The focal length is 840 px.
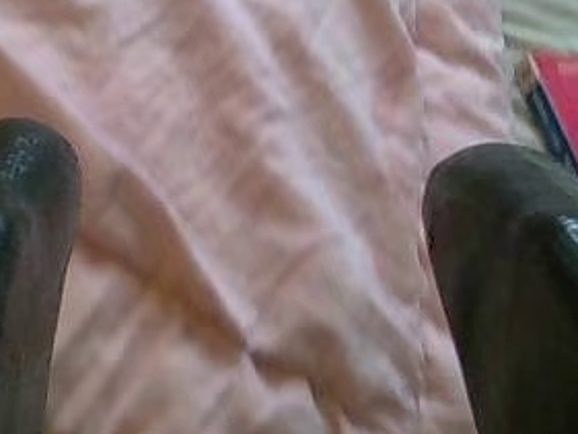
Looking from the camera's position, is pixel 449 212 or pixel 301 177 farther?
pixel 301 177

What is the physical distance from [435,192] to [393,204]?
198 mm

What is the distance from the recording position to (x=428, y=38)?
0.365 m

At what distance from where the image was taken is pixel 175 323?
0.257 m

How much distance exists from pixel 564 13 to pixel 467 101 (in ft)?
0.379

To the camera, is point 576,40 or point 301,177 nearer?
point 301,177

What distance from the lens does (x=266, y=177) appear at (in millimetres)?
292

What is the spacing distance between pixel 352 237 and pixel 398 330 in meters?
0.035

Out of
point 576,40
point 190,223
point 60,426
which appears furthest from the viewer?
point 576,40

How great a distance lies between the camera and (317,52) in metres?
0.334

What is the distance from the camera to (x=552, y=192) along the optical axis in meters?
0.086

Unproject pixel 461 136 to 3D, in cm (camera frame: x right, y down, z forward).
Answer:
(6.7, -3.2, 33.6)

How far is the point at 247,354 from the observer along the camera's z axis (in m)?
0.259

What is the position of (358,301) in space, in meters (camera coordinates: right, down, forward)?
(0.021, 0.027, 0.275)

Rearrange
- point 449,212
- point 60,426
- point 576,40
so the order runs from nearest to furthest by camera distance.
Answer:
1. point 449,212
2. point 60,426
3. point 576,40

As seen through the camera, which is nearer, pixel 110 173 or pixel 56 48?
pixel 110 173

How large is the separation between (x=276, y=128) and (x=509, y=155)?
0.689ft

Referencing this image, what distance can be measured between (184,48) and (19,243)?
0.829ft

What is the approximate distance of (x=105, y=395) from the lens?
0.241 m

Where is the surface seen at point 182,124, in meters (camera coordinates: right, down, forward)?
(-0.039, -0.033, 0.294)

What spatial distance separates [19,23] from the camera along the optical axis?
0.295m

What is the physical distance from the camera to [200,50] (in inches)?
12.43

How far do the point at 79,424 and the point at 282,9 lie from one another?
0.188 m
